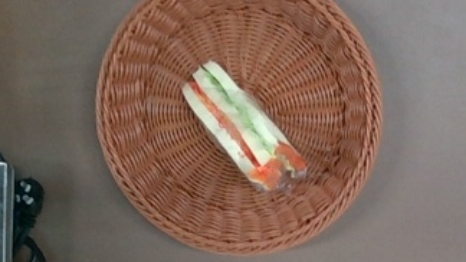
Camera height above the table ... 63 cm.
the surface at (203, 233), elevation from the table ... 4 cm.
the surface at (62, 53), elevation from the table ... 0 cm.
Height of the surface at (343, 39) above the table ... 4 cm.
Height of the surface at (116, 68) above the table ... 4 cm.
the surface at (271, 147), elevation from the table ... 10 cm.
